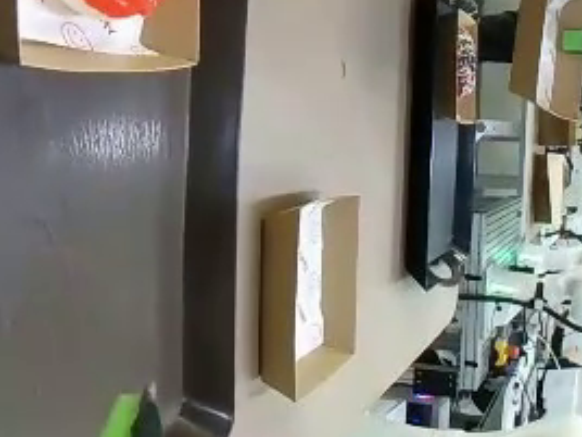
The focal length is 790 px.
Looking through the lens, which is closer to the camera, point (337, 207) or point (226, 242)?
point (226, 242)

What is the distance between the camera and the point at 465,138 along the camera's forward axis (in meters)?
1.12

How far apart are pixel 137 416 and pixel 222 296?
34.9 centimetres

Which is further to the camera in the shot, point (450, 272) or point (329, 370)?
point (450, 272)

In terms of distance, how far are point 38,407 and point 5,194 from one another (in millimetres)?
103

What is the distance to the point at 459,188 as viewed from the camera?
3.659 ft

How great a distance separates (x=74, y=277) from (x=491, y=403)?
2.74 metres

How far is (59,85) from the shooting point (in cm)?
35.5

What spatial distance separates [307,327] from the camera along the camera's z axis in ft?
2.14

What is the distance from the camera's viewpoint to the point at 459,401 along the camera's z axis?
286.2 cm

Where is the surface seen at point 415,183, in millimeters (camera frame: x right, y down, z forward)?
(151, -42, 950)

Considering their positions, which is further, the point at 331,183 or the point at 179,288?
the point at 331,183

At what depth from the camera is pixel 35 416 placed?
14.08 inches

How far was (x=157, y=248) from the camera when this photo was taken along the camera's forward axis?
0.44 meters

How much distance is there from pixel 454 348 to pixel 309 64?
7.355 feet

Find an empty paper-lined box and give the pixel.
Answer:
(305, 294)

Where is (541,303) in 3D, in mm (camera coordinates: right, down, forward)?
(939, 332, 2868)

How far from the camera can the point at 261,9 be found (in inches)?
21.76
